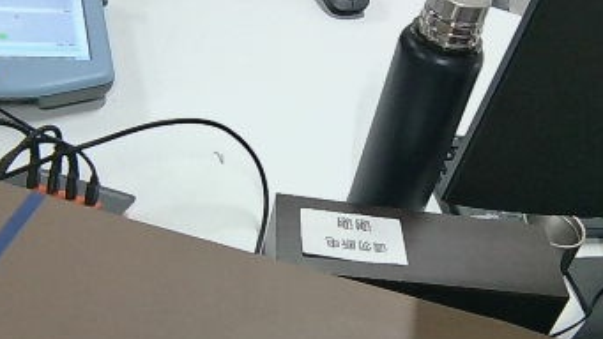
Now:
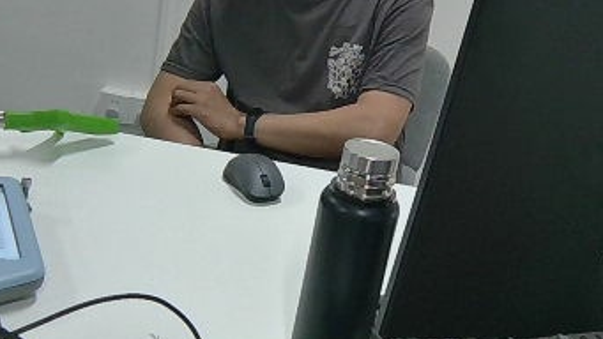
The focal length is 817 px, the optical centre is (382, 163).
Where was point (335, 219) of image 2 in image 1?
[412, 65]
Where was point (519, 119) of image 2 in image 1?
out of view
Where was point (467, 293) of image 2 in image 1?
[541, 171]
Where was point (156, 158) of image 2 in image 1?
out of view
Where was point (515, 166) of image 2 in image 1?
out of view
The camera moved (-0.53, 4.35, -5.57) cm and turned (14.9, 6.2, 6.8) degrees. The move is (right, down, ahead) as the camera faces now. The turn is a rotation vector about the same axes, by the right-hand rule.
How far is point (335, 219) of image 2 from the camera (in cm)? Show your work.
Same point in image 1: (412, 65)
Lens distortion: small
Corrected for the turn = (412, 65) rotated by (-14.9, -6.2, -6.8) degrees = (324, 281)
Shift in y = 281 - 219 = 62 px
Pixels from centre = 281 - 163 = 118 px
Depth = (focal length · move down - pixels from centre · move ahead) / shift = (817 · 4.35 - 118 · (-5.57)) / 62 = (3553.95 - (-657.26)) / 62 = 4211.21 / 62 = 67.9 cm
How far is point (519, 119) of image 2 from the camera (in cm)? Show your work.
Same point in image 1: out of view, so can't triangulate
Depth by eye ≈ 54.0 cm
